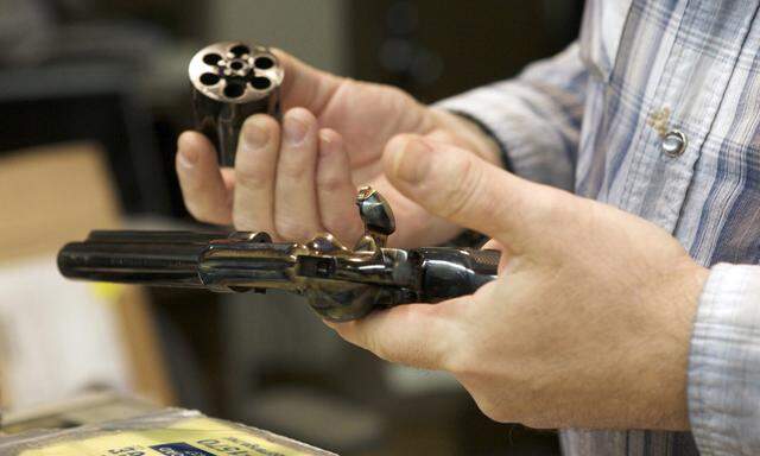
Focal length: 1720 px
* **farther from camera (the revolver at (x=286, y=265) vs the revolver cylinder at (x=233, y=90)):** The revolver cylinder
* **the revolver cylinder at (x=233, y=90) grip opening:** 4.6 cm
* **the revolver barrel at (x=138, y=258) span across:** 2.3 cm
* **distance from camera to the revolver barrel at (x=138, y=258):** 76.7 cm
